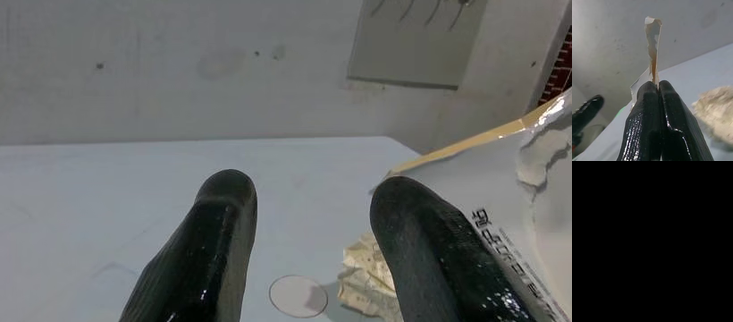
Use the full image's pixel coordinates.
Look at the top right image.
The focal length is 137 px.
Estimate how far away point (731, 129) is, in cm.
21.1
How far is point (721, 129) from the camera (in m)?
0.218
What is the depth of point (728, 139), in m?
0.204
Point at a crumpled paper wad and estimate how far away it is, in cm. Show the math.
Pixel: (726, 112)
Opposite edges: (723, 86), (723, 150)
Span in pixels = 150 − 86 = 64 px
Physical span ≈ 11.8 cm
Depth = focal length × physical span / span in pixels = 137 × 11.8 / 64 = 25.3 cm
